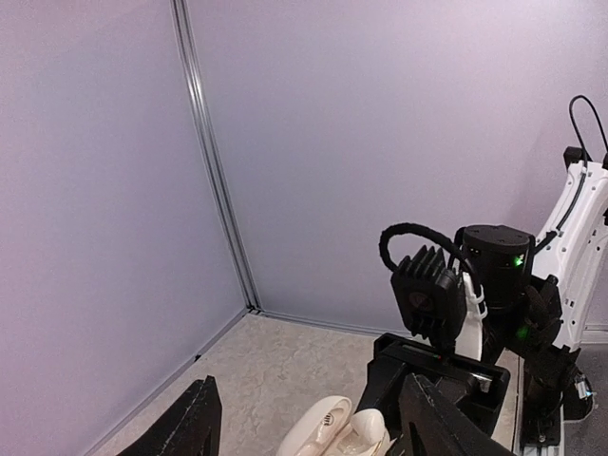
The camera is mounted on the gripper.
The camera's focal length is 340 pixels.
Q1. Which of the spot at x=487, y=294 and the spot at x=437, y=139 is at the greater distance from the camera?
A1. the spot at x=437, y=139

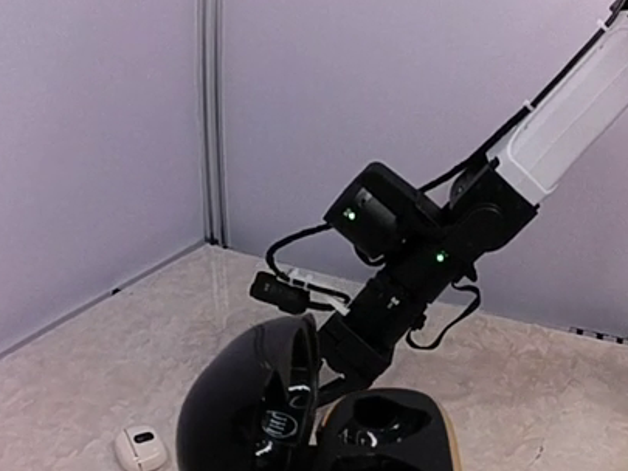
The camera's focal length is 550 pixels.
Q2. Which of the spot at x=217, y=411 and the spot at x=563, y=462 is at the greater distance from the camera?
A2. the spot at x=563, y=462

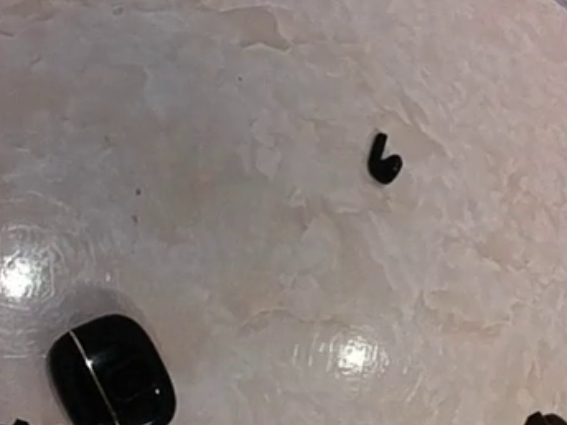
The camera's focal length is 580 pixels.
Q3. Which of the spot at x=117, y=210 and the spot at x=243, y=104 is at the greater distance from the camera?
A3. the spot at x=243, y=104

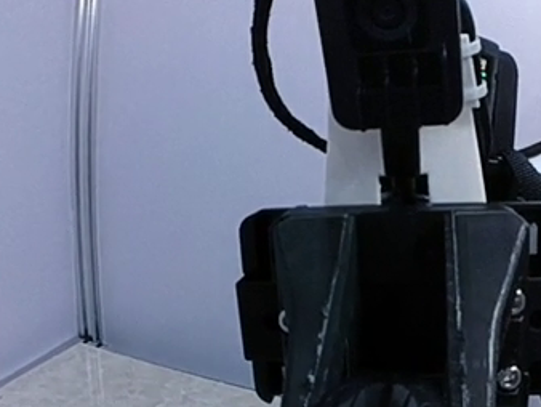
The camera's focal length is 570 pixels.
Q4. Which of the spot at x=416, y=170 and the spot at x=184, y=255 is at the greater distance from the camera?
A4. the spot at x=184, y=255

